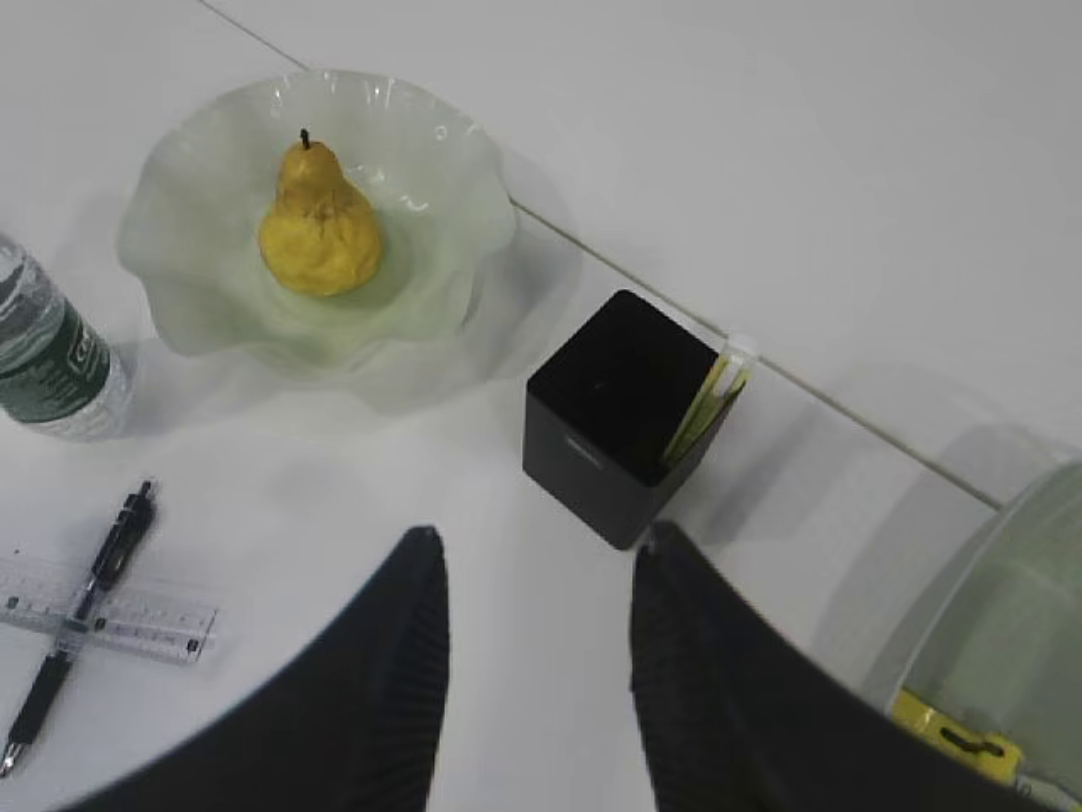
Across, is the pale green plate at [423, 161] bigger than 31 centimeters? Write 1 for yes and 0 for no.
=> 0
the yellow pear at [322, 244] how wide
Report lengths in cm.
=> 6.5 centimeters.
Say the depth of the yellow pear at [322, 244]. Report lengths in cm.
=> 46.0 centimeters.
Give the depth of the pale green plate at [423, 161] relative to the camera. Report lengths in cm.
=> 53.0 centimeters.
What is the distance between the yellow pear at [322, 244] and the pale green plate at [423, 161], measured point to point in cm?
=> 10.6 centimeters.
